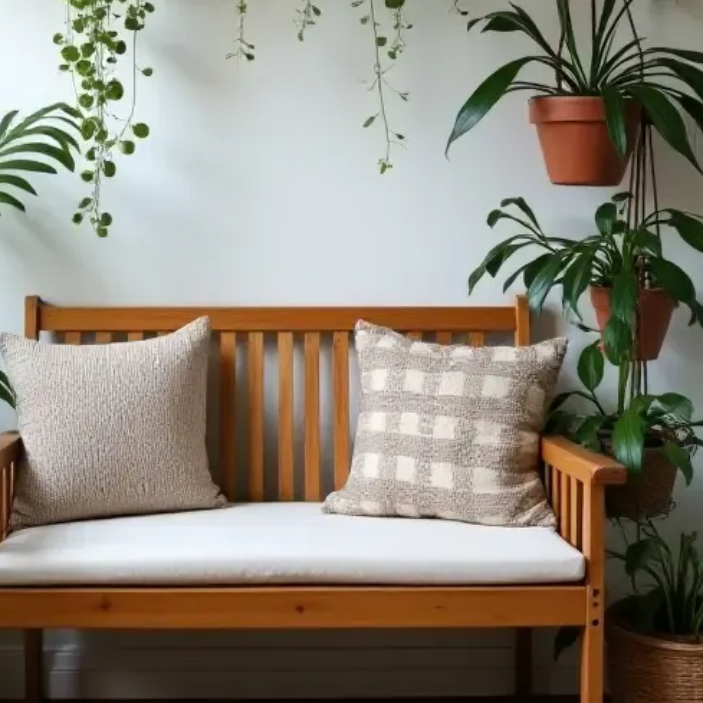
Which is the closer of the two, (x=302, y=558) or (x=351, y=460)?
(x=302, y=558)

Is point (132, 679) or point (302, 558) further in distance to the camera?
point (132, 679)

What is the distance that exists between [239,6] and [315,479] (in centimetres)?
109

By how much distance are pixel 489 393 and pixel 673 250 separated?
659 millimetres

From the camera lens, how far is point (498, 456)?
9.77 ft

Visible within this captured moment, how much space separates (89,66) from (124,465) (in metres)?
0.83

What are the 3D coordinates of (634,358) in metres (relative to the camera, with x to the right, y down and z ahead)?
(0.58, 0.01, 3.01)

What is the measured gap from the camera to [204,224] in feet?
10.8

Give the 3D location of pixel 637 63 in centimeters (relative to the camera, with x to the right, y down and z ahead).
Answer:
(66, -66, 330)

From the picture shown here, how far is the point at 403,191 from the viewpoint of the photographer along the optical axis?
10.9 ft

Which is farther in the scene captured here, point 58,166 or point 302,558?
point 58,166

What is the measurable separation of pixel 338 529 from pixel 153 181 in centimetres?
93

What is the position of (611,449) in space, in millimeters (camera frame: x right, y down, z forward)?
(544, 201, 3082)

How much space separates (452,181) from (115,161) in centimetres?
77

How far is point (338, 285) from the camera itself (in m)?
3.33

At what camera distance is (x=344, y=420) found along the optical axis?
10.9 ft

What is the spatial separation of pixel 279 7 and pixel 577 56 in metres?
0.70

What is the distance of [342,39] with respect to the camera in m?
3.27

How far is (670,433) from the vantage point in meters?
3.07

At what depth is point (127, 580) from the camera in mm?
2707

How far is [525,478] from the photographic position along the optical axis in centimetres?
300
